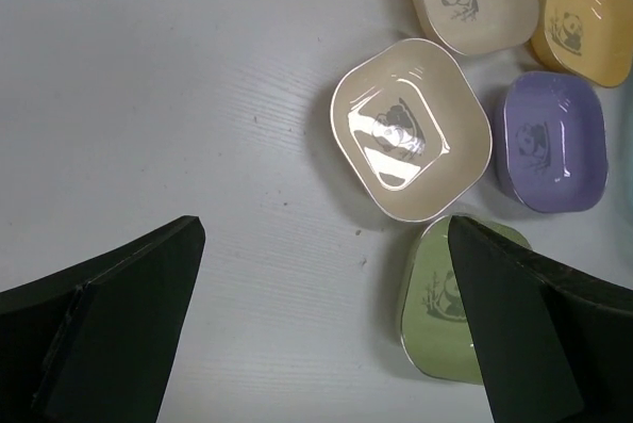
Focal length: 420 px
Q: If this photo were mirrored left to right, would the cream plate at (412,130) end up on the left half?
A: yes
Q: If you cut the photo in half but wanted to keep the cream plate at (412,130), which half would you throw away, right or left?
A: left
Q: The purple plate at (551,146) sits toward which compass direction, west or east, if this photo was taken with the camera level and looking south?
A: west
